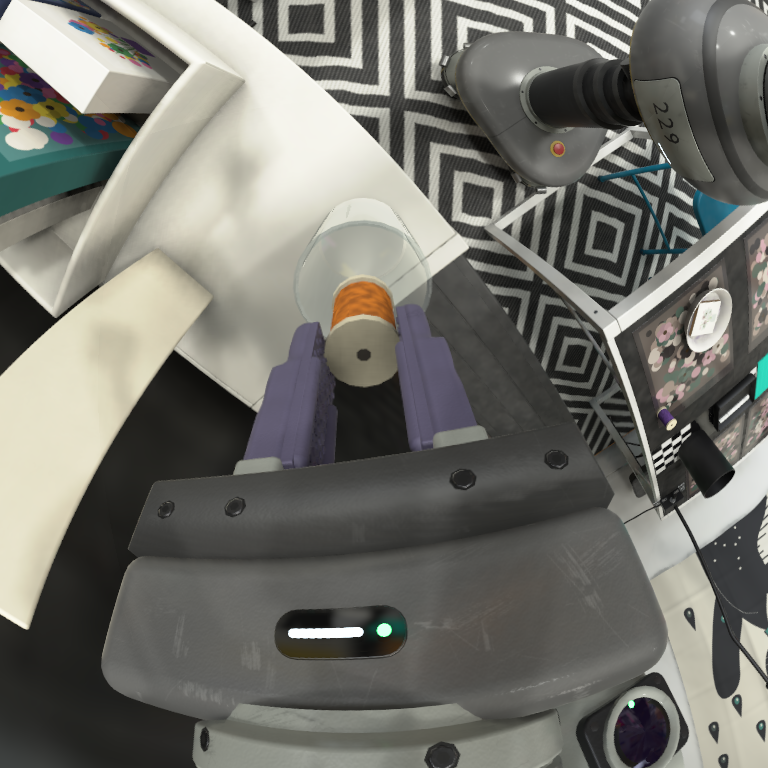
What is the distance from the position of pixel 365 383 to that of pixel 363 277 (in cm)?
5.5

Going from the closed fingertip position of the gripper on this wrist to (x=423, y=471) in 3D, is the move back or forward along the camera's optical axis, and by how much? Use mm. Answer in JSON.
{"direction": "back", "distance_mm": 88}

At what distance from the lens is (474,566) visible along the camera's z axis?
47 millimetres

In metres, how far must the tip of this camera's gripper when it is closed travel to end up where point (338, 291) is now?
0.039

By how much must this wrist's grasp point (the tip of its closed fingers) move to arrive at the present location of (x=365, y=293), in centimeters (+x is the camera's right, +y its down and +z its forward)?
(0.0, -2.3, 0.6)

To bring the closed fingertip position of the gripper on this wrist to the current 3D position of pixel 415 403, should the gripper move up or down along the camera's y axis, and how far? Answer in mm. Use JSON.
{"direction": "down", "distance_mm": 23}

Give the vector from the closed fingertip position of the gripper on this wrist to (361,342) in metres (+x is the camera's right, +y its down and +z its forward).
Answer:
(0.000, 0.001, -0.011)

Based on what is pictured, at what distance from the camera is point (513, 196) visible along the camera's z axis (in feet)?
3.568

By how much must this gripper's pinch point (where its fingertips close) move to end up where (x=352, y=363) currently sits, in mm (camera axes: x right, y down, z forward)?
(-4, 9, -6)

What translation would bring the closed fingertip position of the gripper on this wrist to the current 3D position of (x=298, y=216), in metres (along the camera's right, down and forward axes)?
(-0.062, -0.121, 0.121)

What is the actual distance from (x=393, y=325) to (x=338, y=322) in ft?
0.075

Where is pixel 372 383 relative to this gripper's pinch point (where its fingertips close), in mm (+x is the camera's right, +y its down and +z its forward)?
(4, 17, 1)

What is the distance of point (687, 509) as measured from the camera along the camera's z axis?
4.472 feet

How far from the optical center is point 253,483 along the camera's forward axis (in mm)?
68

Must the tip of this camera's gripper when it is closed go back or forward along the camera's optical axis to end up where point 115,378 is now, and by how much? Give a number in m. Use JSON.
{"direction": "forward", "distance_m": 0.027}

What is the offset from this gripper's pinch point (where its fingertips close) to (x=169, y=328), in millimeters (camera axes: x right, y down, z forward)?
(-153, -24, 87)

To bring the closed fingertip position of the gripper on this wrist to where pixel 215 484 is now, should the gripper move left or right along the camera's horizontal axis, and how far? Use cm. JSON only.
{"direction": "left", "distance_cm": 2.7}

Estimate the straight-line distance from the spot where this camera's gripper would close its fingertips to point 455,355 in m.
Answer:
0.838

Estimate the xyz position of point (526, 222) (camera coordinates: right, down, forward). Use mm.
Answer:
(509, -576, 1144)

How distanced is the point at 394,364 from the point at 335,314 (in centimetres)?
3.5
